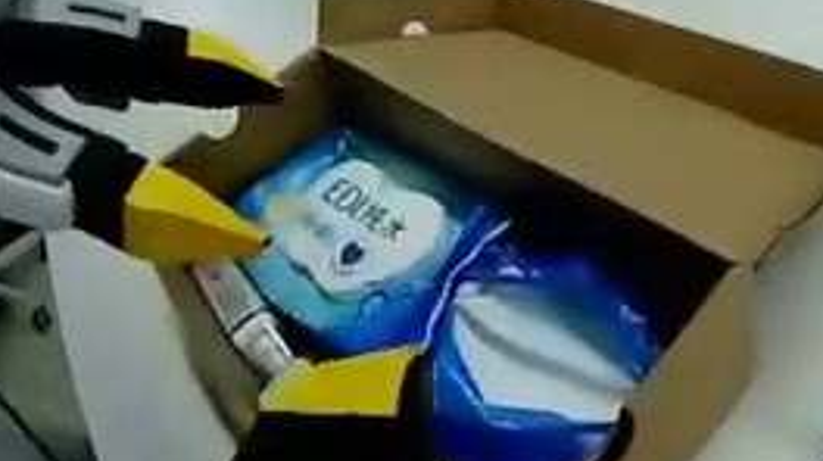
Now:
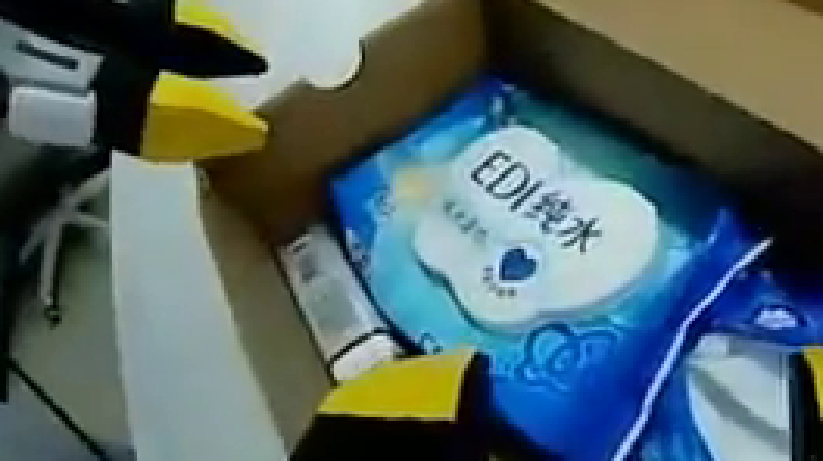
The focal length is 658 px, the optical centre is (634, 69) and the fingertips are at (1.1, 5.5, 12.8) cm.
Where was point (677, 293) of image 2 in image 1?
[448, 259]
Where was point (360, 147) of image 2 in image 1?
[242, 182]
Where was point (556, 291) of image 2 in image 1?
[377, 268]
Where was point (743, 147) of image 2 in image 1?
[498, 166]
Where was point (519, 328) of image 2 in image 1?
[352, 295]
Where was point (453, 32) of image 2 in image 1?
[305, 94]
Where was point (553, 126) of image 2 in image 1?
[378, 158]
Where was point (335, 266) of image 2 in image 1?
[230, 268]
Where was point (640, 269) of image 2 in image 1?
[430, 248]
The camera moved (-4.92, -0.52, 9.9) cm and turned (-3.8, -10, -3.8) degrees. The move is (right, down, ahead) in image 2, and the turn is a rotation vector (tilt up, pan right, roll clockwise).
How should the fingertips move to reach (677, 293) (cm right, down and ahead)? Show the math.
Match in image 1: (448, 259)
Lens distortion: too large to triangulate
Depth by eye ≈ 19.1 cm
Right of the camera ≈ 1.3 cm
Down from the camera ≈ 6.8 cm
From the fingertips = (right, down, depth) - fingertips = (1.3, 6.8, 19.1) - (1.1, 5.5, 12.8) = (0.2, 1.3, 6.3) cm
Between the fingers? no
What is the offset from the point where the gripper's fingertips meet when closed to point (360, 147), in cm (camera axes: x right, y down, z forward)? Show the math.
Match in image 1: (242, 182)
Lens distortion: too large to triangulate
Depth by eye ≈ 27.5 cm
Right of the camera ≈ -12.3 cm
Down from the camera ≈ 3.5 cm
From the fingertips = (right, down, depth) - fingertips = (-12.3, 3.5, 27.5) - (1.1, 5.5, 12.8) = (-13.4, -2.0, 14.7) cm
Between the fingers? no
